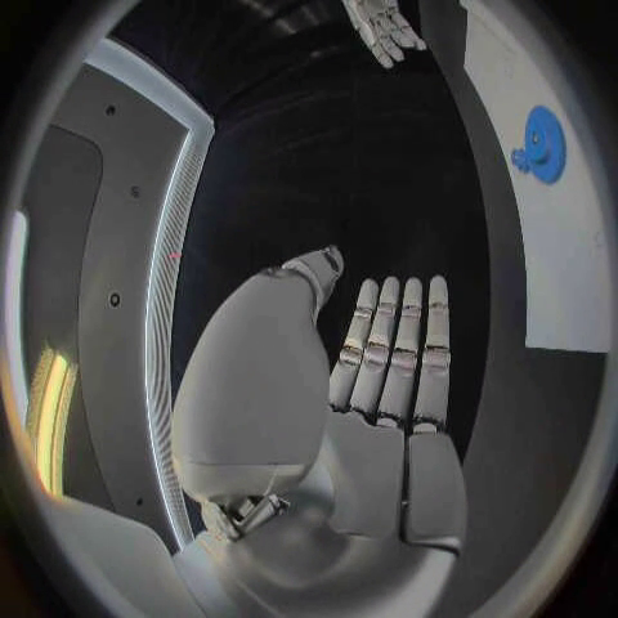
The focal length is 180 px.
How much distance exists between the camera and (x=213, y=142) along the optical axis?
1223mm

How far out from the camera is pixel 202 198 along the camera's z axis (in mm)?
1162

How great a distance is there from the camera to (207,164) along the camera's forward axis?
120.4cm

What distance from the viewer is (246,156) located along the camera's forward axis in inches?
37.33

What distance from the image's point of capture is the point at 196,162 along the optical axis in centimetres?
122.8

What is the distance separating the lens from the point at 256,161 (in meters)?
0.895

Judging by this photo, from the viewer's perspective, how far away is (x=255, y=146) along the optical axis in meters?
0.918

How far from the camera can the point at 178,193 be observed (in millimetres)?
1181
